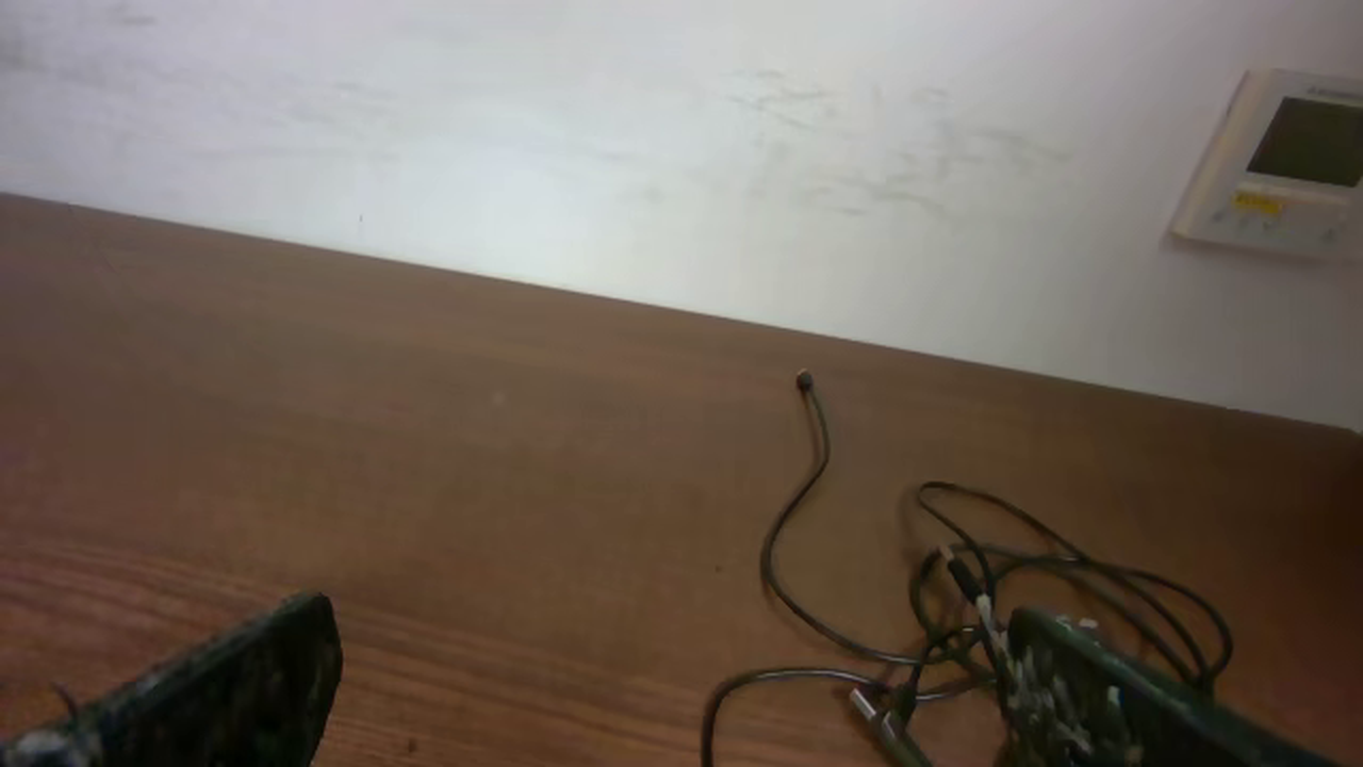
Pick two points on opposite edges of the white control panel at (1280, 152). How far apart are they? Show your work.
Actual span: about 12.9 cm
Edges: (1266, 248), (1292, 71)
Span in pixels = sqrt((1292 - 1266)^2 + (248 - 71)^2) = 179 px
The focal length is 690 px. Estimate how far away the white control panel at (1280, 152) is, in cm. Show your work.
Distance from the camera = focal length * actual span / span in pixels = 690 * 12.9 / 179 = 49.7 cm
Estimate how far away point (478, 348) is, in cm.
51.6
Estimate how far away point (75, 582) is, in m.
0.289
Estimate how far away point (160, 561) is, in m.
0.305
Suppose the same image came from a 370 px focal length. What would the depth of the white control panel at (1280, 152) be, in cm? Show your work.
Distance from the camera = focal length * actual span / span in pixels = 370 * 12.9 / 179 = 26.7 cm
